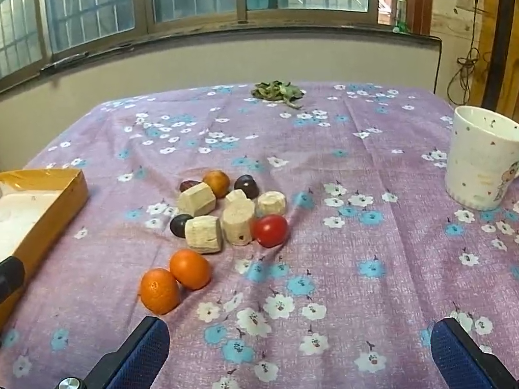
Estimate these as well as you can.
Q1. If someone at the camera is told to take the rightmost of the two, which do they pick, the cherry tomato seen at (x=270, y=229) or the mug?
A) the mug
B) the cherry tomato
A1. A) the mug

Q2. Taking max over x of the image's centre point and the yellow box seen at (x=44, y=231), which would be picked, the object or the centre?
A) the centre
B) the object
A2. A) the centre

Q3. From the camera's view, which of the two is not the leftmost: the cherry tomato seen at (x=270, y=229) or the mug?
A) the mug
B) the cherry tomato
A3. A) the mug

